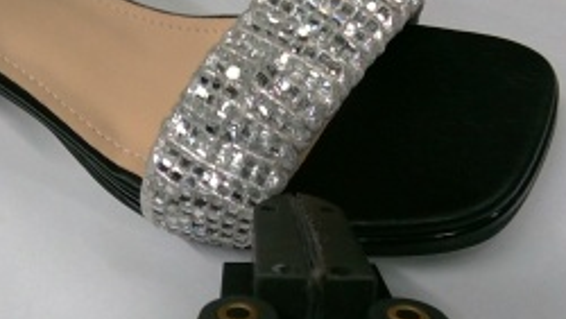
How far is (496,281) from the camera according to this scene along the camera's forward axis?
0.129 m

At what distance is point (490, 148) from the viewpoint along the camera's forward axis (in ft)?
0.420

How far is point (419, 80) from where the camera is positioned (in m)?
0.144

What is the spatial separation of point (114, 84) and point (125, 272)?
5.3cm

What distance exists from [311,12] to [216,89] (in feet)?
0.096

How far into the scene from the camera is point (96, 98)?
0.135m

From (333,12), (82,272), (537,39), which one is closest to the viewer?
(333,12)

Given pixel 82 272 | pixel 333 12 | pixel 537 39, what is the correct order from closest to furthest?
1. pixel 333 12
2. pixel 82 272
3. pixel 537 39

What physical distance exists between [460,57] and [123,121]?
9.6cm

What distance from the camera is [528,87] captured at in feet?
0.452

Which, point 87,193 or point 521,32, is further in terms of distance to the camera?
point 521,32

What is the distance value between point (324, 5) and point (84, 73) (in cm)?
7.1

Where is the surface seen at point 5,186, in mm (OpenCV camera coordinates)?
(-89, 9, 151)

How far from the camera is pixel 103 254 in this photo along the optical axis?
0.447ft

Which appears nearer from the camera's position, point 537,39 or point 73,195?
point 73,195

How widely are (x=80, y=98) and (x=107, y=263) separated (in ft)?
0.155

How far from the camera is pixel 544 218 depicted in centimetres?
13.8

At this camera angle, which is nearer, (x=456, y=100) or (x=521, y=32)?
(x=456, y=100)

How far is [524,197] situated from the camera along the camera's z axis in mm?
126

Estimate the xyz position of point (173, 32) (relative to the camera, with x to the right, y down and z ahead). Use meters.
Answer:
(-0.033, -0.037, 0.147)

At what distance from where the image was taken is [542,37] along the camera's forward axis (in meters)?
0.174

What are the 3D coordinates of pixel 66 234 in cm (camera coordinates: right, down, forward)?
(-6.4, 2.2, 14.0)

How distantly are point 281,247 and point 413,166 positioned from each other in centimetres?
6.0
